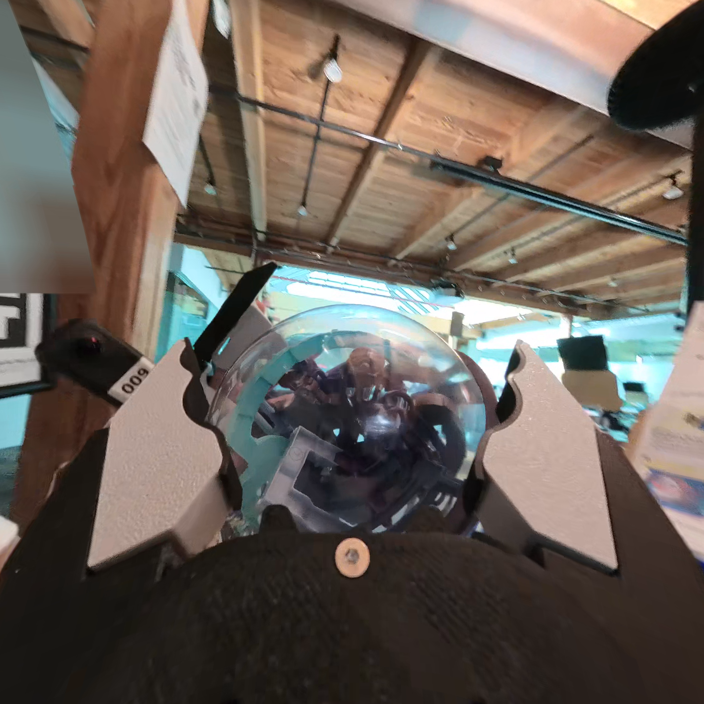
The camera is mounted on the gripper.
For this photo, is pixel [666, 446] or pixel [531, 26] closer to the camera? Tell me briefly. Should be pixel [666, 446].
Can you tell how far pixel [436, 413] is from the camera? Roughly is fine. Answer in a sentence. The depth is 14 centimetres.
Find the distance between pixel [531, 26] and pixel [666, 446]. Roughly is fine. Tell me briefly. Looks like 211 centimetres.
How far back from the lens is pixel [668, 362]? Roughly is fine. Tell me briefly. Close to 470 centimetres.
What is the Euclidean distance between pixel [635, 689] and pixel [701, 531]? Roughly is fine. Answer in a sentence. I get 55 centimetres.
Tell me by how much pixel [701, 531] is farther from the camera than pixel [635, 689]. Roughly is fine. Answer in a sentence. It's 33 centimetres deeper.
Estimate depth: pixel [534, 80]. Roughly is fine. Tell me briefly. 135 centimetres.
